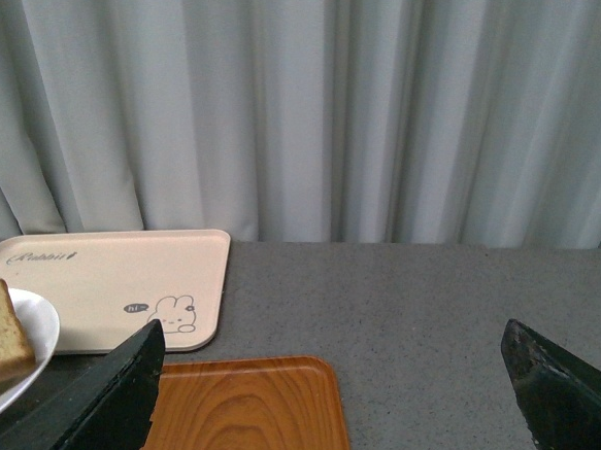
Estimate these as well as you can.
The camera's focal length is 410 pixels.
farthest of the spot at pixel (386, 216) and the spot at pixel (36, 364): the spot at pixel (386, 216)
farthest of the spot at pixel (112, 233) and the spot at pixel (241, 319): the spot at pixel (112, 233)
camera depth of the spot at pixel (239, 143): 61.5 cm
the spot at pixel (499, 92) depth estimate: 61.5 cm
